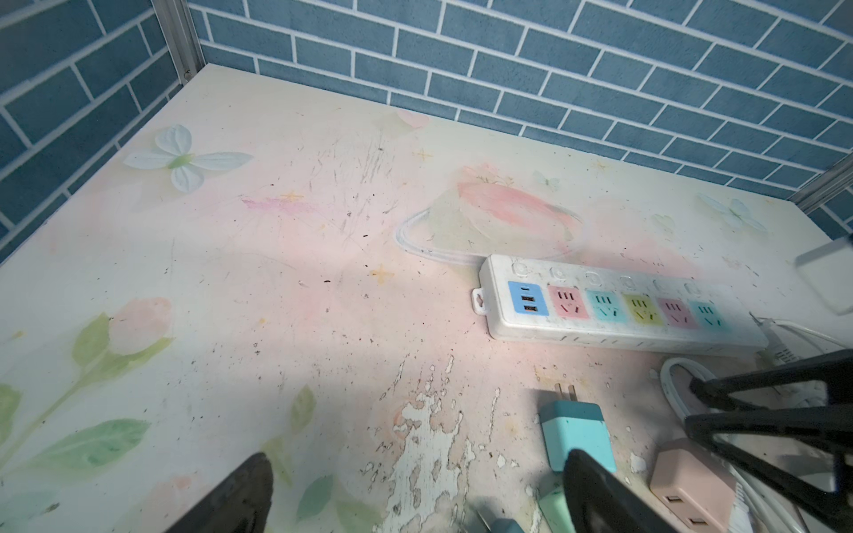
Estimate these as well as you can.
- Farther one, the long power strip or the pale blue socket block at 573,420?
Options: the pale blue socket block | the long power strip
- the long power strip
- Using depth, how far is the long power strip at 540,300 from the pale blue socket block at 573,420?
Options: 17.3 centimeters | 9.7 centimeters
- 9.7 centimeters
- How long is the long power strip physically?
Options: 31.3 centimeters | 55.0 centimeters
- 31.3 centimeters
